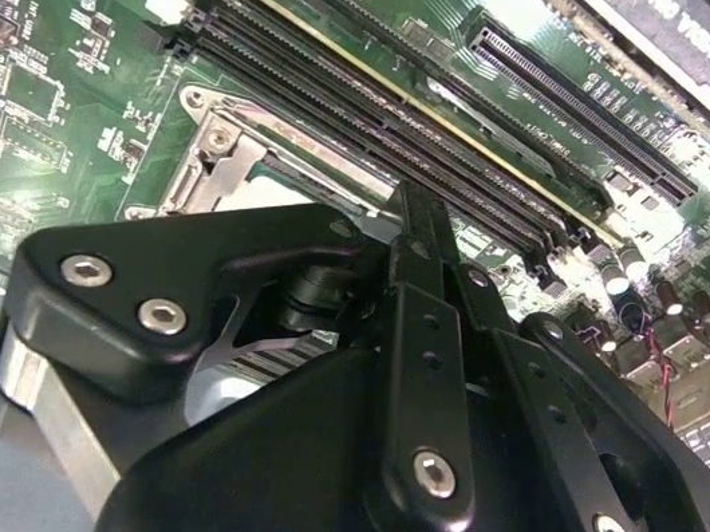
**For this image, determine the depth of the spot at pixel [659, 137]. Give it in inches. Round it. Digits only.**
7

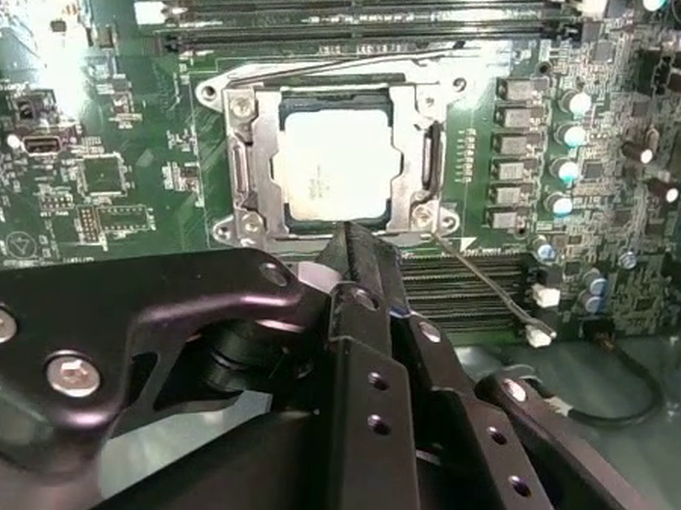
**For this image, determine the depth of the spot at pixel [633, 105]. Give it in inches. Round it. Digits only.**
10

